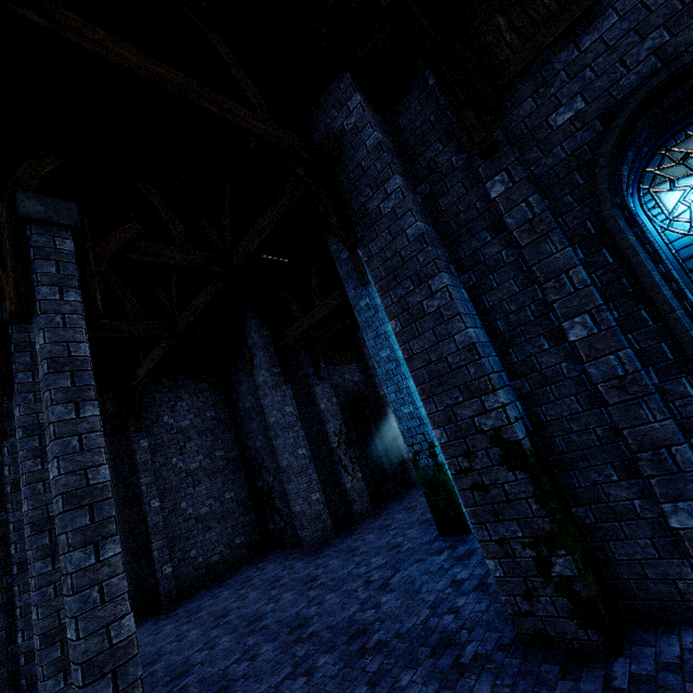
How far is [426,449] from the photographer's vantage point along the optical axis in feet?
26.5

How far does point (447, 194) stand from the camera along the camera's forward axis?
15.5 ft

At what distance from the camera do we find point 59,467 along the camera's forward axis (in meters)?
3.90

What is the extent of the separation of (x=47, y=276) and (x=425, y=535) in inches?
350

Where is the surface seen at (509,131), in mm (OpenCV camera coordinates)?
(1964, -2590, 4176)

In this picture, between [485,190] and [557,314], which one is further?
[485,190]

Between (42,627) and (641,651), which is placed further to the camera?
(42,627)

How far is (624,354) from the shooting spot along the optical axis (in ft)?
11.4

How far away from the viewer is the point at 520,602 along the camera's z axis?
3779 millimetres

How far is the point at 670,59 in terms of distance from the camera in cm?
324

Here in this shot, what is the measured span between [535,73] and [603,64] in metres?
0.67

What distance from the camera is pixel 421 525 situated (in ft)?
30.3

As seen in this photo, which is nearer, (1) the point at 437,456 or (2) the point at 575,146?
(2) the point at 575,146

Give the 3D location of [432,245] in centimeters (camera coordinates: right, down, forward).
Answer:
(111, -130, 446)

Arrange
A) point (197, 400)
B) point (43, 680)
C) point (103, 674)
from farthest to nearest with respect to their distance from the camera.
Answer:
point (197, 400) > point (43, 680) > point (103, 674)

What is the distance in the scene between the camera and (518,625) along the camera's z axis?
3.80 metres

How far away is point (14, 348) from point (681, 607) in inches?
403

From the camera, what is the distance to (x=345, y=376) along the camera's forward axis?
1534 cm

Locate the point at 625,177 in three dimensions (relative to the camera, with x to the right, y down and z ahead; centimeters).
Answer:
(278, -169, 345)

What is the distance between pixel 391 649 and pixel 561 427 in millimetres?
3613

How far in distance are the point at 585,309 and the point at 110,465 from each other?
12.8 meters

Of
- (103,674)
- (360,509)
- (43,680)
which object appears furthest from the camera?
(360,509)

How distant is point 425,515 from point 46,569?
8.48 metres
